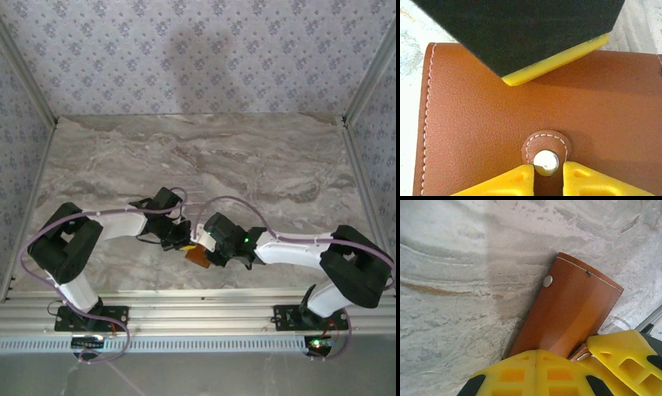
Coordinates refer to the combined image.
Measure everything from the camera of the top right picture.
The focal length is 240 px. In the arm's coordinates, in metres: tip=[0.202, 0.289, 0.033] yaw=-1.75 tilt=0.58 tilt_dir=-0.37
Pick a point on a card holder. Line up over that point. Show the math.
Card holder: pixel (472, 122)
Spot straight below the gripper: (548, 175)
Error right in the picture ≈ -0.030 m
Error up in the picture ≈ 0.021 m
Picture right, in the arm's axes = (cos(yaw), sin(yaw)) = (cos(-1.75), sin(-1.75)) = (-0.178, -0.984)
Picture up, in the arm's axes = (-sin(yaw), cos(yaw)) = (0.984, -0.178)
Move = error right × picture right + error up × picture up = -0.030 × (-0.178, -0.984) + 0.021 × (0.984, -0.178) = (0.026, 0.026) m
Target = tip + move = (0.202, 0.289) + (0.026, 0.026) = (0.228, 0.315) m
Length of the move = √(0.026² + 0.026²) = 0.037 m
Lined up before the move (within 0.02 m)? 0.037 ≥ 0.02, so no
